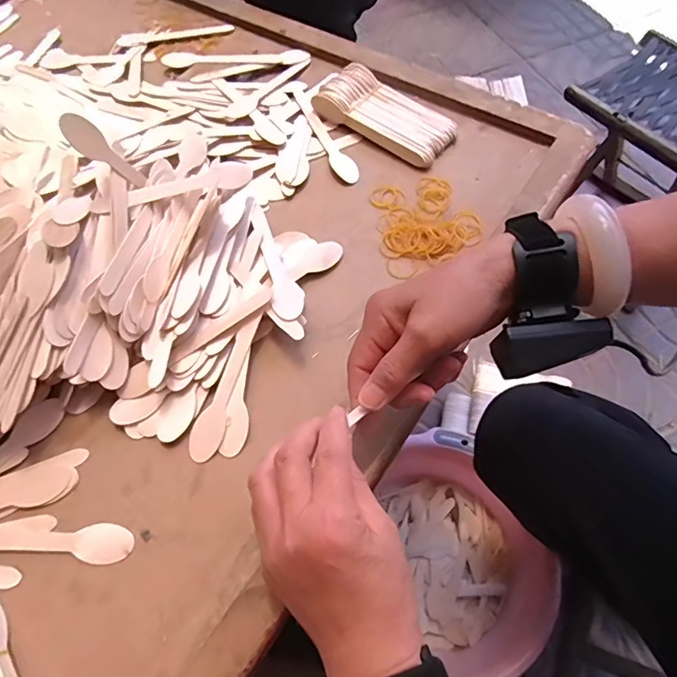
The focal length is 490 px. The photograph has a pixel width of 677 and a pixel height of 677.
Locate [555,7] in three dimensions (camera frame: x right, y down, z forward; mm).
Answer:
(646, -988, 1461)

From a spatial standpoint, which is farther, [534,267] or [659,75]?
[659,75]

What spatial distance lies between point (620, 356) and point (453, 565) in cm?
48.6

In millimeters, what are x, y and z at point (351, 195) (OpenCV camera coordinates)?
(14, -155, 529)

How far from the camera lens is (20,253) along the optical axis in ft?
1.381

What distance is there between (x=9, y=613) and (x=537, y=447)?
44.1cm

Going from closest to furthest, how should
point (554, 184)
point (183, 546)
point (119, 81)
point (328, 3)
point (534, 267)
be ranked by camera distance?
point (534, 267) < point (183, 546) < point (554, 184) < point (119, 81) < point (328, 3)

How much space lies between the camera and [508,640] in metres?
0.697

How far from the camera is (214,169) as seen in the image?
0.497m

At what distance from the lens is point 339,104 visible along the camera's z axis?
56.2cm

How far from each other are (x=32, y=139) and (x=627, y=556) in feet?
2.317

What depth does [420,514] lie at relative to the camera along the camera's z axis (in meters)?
0.777

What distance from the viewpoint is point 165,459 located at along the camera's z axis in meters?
0.400

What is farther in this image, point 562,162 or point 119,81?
point 119,81

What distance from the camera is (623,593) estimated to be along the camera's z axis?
1.330 feet

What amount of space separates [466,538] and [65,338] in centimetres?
63.9

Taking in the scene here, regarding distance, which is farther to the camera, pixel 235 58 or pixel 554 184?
pixel 235 58

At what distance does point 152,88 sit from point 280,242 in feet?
0.952

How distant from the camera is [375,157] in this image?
551mm

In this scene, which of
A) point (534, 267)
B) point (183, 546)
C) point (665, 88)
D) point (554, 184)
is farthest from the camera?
point (665, 88)

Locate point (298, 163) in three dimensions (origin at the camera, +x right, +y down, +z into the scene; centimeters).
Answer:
(-4.5, -19.6, 54.5)

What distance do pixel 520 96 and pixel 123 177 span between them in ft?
3.387

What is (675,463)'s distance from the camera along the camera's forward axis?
0.434 metres
